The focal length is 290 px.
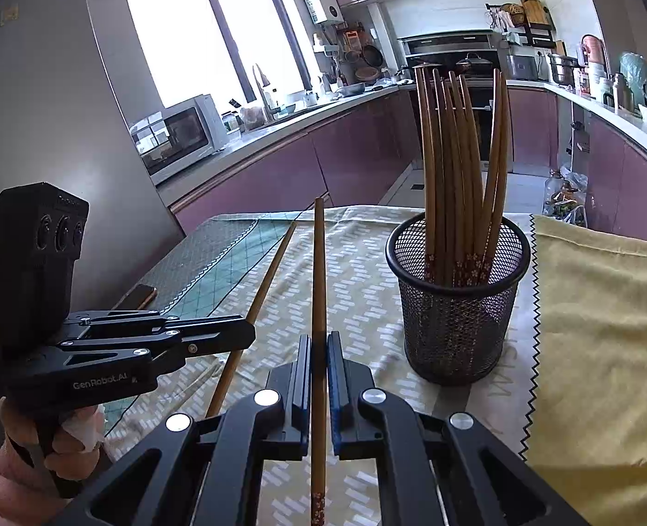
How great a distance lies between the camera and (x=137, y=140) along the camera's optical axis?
2.490ft

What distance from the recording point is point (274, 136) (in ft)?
3.328

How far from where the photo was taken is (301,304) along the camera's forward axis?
299 millimetres

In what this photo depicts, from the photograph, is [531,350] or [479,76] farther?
[479,76]

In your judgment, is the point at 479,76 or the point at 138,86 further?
the point at 479,76

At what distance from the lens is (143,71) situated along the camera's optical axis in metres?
0.942

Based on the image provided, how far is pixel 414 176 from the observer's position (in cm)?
229.8

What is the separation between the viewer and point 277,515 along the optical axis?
0.427ft

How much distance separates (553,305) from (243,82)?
2041 millimetres

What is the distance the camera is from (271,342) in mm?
266

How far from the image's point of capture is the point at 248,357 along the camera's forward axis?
0.258 metres

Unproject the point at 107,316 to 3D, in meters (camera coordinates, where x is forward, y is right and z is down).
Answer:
(0.149, -0.146, 0.035)

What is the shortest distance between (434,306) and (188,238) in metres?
0.541

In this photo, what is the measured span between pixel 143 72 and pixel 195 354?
4.960 feet

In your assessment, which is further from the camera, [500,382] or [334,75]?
[334,75]

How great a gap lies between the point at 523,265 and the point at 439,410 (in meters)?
0.113

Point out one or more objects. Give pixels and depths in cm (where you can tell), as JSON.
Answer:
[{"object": "soft yellow towel", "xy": [606, 346]}, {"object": "white microwave", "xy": [181, 134], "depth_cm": 88.0}, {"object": "big window", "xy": [204, 37]}, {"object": "dark flat phone", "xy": [137, 298], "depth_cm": 40.4}]

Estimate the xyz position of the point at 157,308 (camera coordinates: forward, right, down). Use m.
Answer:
(0.375, -0.252, 0.068)
